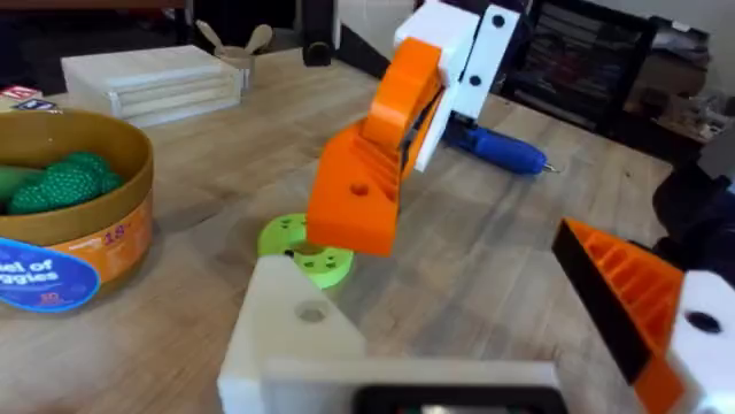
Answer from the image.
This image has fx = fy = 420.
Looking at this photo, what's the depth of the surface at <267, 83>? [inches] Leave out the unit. 28.8
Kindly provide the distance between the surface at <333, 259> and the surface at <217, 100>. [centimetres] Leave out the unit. 36.5
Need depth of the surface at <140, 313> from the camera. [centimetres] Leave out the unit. 31.8
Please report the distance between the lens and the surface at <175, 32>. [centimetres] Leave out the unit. 325.6
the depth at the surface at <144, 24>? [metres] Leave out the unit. 3.255
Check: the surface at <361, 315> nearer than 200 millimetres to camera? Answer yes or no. no
